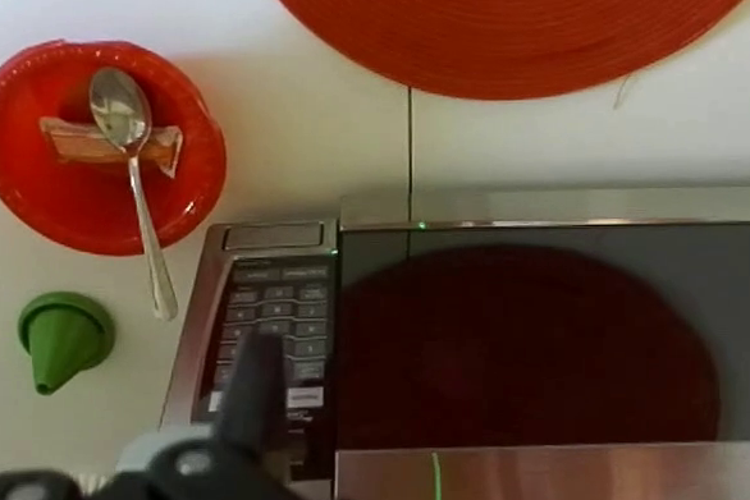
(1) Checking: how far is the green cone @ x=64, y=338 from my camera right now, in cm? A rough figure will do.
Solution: 67
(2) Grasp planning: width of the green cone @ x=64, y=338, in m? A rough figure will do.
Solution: 0.07
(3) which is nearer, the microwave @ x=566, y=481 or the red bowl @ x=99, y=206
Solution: microwave
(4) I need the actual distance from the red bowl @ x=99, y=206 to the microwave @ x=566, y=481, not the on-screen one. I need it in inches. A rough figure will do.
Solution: 14
